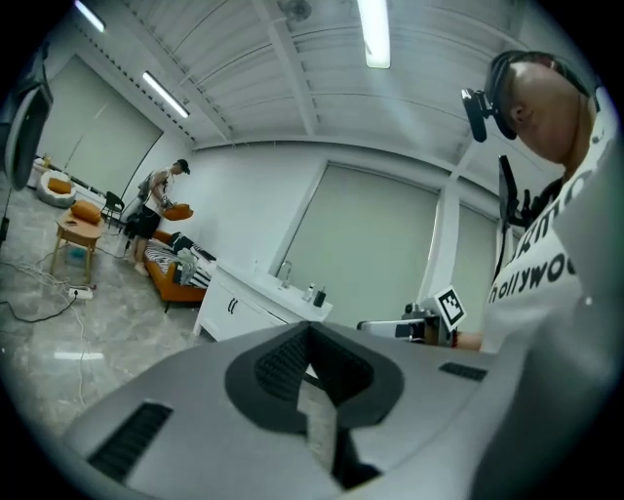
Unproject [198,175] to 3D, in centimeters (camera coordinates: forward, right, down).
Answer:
(260.2, -248.5, -163.3)

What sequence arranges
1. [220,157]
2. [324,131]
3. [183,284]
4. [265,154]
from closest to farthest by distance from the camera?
1. [183,284]
2. [324,131]
3. [265,154]
4. [220,157]

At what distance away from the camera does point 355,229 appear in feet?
5.38

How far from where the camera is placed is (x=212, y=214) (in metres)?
2.08

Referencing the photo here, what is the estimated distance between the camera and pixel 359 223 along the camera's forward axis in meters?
1.65

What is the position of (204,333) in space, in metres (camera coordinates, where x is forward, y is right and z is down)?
(1.167, -1.064, 0.848)

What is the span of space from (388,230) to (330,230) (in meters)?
0.67

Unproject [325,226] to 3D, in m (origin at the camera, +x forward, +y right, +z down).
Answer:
(1.739, 0.174, -0.273)

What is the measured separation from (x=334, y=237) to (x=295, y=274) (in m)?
0.62

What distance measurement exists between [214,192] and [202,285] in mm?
1685

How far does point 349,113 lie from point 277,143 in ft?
4.28

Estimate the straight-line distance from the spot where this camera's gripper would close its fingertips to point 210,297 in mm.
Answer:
1402

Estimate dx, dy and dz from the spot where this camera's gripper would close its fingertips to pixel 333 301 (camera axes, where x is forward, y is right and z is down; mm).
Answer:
(1392, 239, 503)

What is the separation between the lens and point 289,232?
1.70 m

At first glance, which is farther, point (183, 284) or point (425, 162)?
point (425, 162)

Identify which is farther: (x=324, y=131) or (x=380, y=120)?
(x=324, y=131)

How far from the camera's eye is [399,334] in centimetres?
18.2

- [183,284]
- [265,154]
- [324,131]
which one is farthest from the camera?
[265,154]

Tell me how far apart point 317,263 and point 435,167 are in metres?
1.95

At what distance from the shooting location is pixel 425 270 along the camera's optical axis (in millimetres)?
1339

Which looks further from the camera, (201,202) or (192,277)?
(201,202)

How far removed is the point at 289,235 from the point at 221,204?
1319 millimetres

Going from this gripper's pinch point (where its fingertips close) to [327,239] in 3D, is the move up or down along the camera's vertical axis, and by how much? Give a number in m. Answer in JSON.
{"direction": "up", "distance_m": 0.159}

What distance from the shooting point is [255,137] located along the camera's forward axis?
2127mm

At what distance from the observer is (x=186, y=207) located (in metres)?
1.57

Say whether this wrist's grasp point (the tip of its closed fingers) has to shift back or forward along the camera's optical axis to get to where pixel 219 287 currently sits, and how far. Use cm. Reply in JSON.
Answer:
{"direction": "forward", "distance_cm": 101.1}

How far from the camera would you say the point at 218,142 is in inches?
100.54
